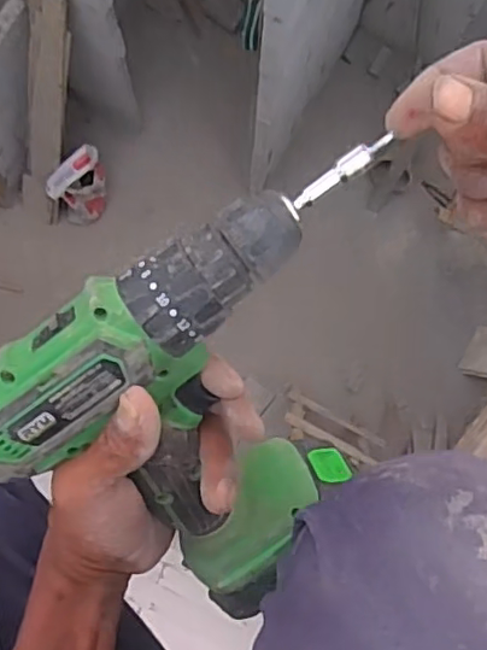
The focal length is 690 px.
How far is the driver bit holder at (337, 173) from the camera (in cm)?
30.6
